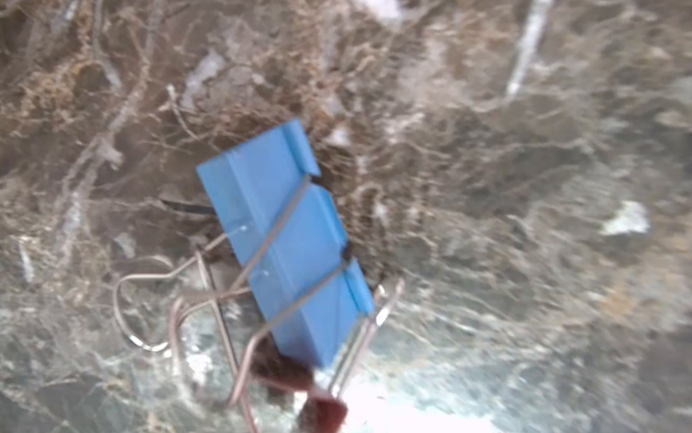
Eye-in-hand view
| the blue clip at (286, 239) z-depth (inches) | 4 |
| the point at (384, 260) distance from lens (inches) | 5 |
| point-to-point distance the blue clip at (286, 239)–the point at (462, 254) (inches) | 2 |
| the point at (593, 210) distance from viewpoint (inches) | 5 |
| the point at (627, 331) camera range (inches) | 5 |
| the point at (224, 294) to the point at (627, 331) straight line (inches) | 4 |
